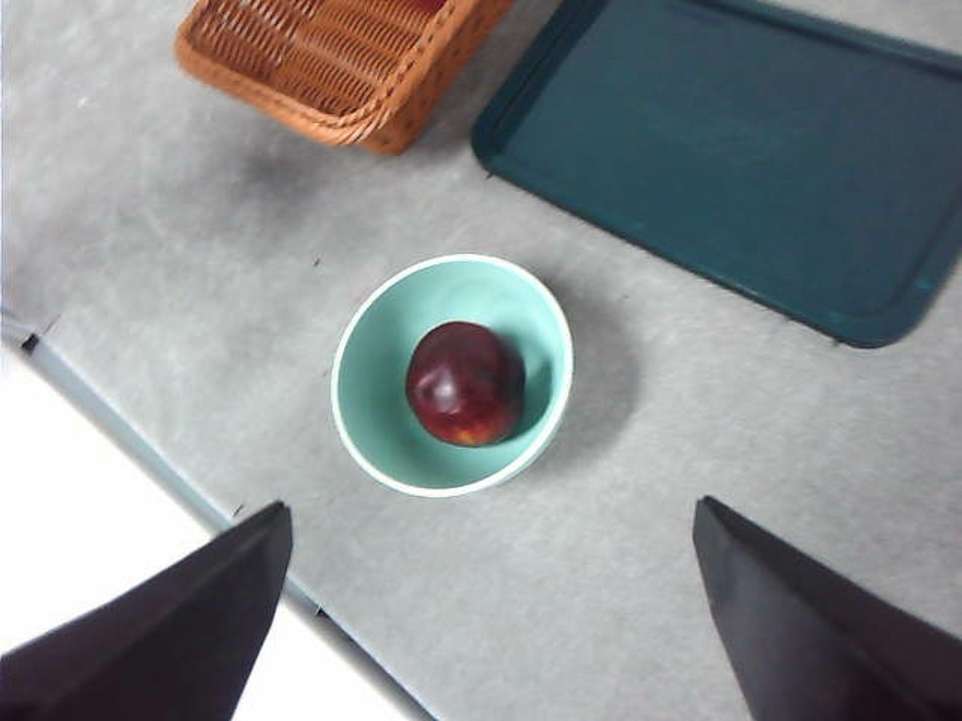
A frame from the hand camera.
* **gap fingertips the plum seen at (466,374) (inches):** 7.7
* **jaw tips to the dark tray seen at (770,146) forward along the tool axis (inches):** 10.8
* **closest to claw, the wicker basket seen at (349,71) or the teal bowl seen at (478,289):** teal bowl
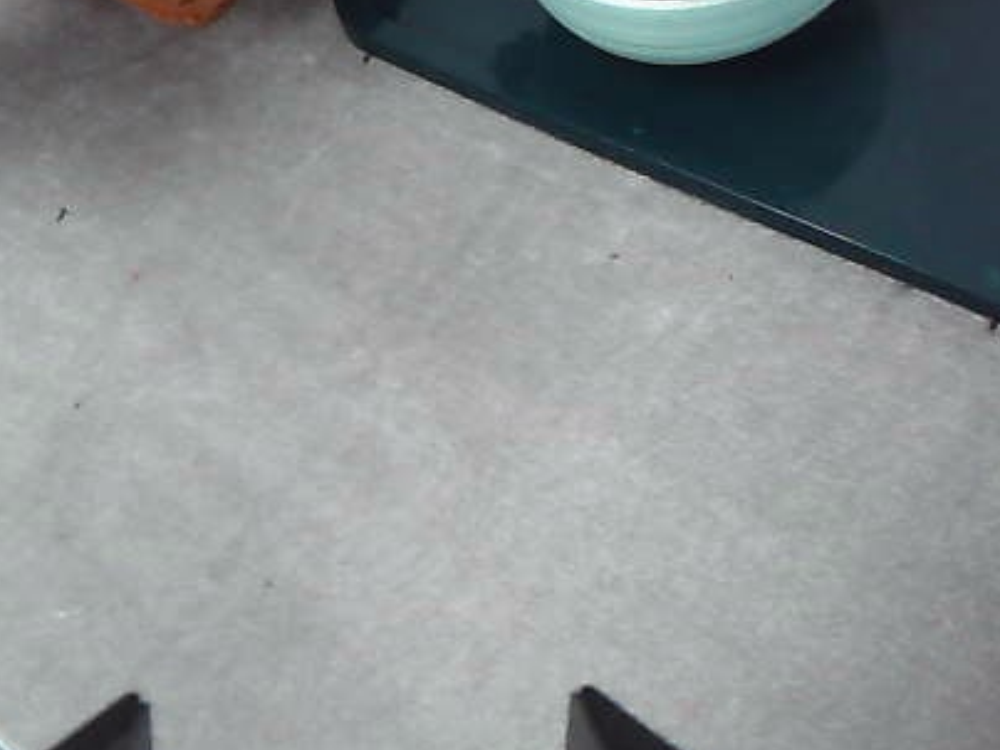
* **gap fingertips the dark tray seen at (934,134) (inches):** 11.1
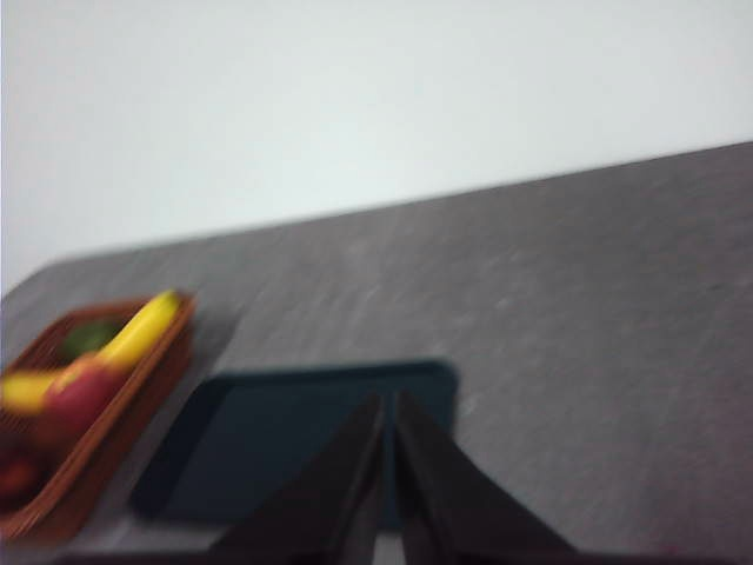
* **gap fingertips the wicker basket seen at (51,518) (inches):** 16.0
